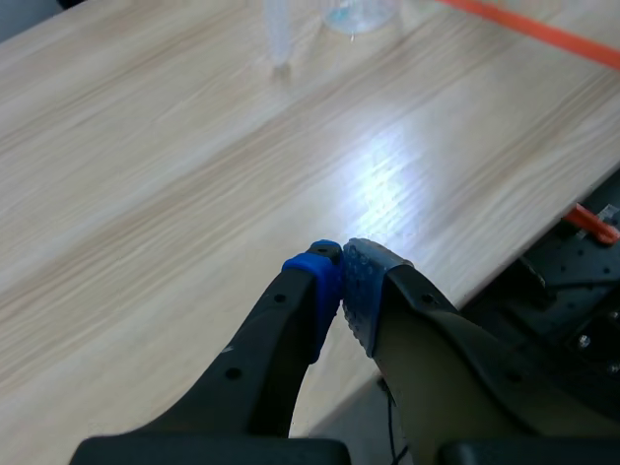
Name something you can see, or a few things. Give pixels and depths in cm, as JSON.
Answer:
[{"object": "table", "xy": [387, 178], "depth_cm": 25.7}]

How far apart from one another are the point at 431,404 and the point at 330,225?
0.172 meters

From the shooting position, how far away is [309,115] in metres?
0.305

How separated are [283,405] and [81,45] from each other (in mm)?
511

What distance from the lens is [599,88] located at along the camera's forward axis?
267 mm

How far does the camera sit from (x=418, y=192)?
0.247 meters

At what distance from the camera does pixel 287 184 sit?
0.270m

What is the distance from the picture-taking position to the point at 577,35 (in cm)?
29.9

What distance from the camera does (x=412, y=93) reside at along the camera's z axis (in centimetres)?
29.8

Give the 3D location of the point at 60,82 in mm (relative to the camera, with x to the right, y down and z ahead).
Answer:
(-261, -158, 407)

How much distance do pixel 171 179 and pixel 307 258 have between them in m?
0.221

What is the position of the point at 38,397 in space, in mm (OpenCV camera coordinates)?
(-154, 94, 216)

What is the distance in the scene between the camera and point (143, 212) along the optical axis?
0.921 ft

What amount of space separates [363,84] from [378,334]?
260 mm

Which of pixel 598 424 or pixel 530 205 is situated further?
pixel 530 205

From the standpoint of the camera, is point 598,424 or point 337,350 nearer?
point 598,424

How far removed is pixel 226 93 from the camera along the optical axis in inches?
13.47

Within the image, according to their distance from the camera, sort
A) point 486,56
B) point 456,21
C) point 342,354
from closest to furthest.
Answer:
point 342,354 → point 486,56 → point 456,21
